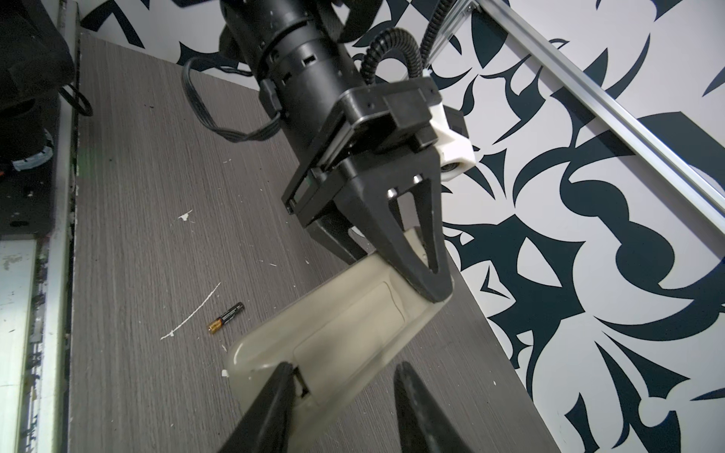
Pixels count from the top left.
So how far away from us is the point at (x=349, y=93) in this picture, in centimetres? Estimated at 10.2 centimetres.
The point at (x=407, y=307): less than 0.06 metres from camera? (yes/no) No
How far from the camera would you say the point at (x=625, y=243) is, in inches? 19.1 inches from the camera.
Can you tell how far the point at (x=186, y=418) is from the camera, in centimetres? Maybe 24.0 centimetres.
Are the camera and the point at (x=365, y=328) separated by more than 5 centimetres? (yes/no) Yes
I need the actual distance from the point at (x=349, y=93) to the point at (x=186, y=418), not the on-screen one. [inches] About 11.7 inches.
